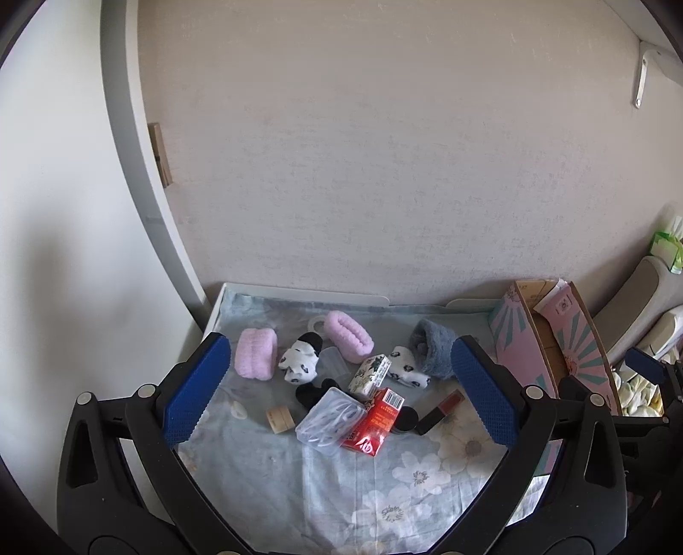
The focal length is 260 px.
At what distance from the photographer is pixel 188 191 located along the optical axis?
0.296 meters

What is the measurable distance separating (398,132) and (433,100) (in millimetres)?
50

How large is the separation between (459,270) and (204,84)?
412mm

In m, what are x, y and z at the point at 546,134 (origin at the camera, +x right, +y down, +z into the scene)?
(0.235, -0.152, 0.204)

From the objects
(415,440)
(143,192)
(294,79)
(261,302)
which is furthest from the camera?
(261,302)

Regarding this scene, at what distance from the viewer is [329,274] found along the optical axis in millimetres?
394

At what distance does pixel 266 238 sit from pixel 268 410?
0.233m

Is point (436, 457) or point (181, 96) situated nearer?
point (181, 96)

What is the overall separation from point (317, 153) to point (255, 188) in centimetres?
9.0

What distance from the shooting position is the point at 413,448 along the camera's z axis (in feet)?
0.915

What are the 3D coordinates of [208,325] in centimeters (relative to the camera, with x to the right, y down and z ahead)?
(-21.0, 9.3, 36.9)

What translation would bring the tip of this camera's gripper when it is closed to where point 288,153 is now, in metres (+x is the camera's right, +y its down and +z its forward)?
(-0.058, -0.156, 0.132)

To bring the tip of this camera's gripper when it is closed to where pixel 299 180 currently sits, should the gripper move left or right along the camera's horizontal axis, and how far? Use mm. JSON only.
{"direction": "left", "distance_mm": 48}

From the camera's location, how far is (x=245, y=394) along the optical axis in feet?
1.053

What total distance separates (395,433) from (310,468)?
0.397 feet

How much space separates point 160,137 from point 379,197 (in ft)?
0.923

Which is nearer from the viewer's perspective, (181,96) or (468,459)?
(181,96)

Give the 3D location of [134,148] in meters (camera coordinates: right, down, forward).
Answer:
(-0.229, -0.130, 0.200)

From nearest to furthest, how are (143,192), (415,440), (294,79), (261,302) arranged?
(294,79) → (143,192) → (415,440) → (261,302)

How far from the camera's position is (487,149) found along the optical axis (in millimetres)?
235

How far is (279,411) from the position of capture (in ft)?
0.965

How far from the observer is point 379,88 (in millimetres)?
207

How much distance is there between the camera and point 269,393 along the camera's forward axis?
0.327 meters

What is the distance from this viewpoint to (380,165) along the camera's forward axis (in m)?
0.266

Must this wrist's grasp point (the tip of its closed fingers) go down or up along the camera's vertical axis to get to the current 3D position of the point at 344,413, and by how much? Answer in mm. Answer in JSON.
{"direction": "down", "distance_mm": 136}

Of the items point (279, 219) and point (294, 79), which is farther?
point (279, 219)

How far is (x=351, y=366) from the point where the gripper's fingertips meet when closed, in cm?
25.0
